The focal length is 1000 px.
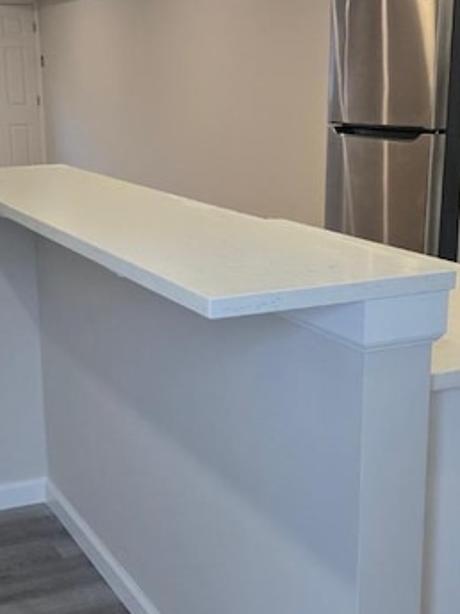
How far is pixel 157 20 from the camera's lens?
24.6 ft

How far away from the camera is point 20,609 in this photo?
2.56 metres

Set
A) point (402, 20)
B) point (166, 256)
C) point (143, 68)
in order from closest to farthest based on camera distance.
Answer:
point (166, 256) → point (402, 20) → point (143, 68)

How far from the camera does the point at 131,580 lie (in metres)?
2.54

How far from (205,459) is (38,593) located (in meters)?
0.89

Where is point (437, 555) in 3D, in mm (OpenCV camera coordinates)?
(347, 419, 1682)

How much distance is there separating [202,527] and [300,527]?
0.44m

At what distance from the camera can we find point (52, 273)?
299 cm

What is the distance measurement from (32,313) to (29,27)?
762cm

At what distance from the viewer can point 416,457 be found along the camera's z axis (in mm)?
1527

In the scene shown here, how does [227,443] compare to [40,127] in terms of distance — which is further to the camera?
[40,127]

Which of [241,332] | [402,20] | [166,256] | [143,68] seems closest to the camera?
[166,256]

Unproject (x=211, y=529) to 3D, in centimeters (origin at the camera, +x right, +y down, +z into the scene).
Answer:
(-4, 46, 205)

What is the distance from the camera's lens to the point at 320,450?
1601 millimetres

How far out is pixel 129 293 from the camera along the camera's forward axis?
7.80 feet

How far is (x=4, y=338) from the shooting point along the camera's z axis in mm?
3145

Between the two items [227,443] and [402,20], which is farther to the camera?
[402,20]

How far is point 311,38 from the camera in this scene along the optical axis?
18.8 feet

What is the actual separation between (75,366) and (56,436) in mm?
385

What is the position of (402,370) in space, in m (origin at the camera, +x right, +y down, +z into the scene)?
(0.25, 0.09, 1.47)

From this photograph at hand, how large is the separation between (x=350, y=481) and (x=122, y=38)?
7.14 metres

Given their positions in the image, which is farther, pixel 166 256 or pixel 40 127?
pixel 40 127

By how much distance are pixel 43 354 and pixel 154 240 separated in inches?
61.7
